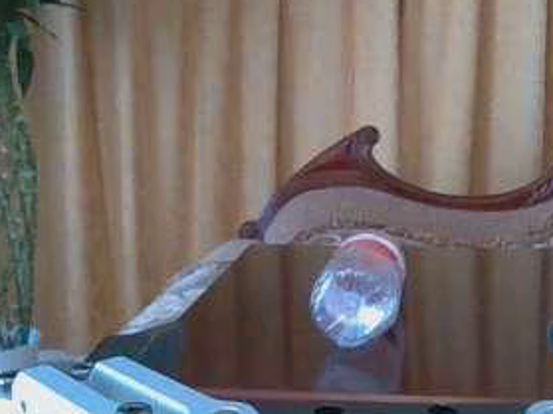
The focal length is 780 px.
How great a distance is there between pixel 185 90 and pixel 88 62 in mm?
347

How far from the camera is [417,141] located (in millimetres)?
2588

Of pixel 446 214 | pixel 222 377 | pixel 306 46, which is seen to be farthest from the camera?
pixel 306 46

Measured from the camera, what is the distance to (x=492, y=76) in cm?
251.4

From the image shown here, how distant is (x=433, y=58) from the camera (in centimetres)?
254.2

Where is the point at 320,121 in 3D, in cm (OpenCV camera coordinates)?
(15.0, -28.8, 261.9)

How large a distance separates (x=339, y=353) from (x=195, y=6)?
2204 millimetres

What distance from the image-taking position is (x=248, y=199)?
2686mm

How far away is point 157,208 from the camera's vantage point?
8.938 feet

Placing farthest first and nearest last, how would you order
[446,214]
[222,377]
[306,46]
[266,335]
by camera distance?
[306,46], [446,214], [266,335], [222,377]

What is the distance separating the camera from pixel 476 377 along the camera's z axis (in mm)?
511

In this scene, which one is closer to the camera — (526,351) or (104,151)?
(526,351)

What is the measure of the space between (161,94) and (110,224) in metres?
0.48

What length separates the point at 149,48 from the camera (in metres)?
2.65

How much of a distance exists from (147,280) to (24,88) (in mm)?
822

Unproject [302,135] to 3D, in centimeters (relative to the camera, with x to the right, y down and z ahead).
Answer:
(9.1, -24.2, 263.3)

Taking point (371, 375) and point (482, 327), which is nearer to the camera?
point (371, 375)

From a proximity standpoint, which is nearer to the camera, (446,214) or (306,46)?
(446,214)

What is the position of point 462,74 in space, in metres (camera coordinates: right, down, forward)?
(0.613, -0.436, 2.507)

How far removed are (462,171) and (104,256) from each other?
1.26m

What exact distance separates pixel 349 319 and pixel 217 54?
2.15 meters

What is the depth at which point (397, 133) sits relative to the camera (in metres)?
2.55

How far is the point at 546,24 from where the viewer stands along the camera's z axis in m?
2.44
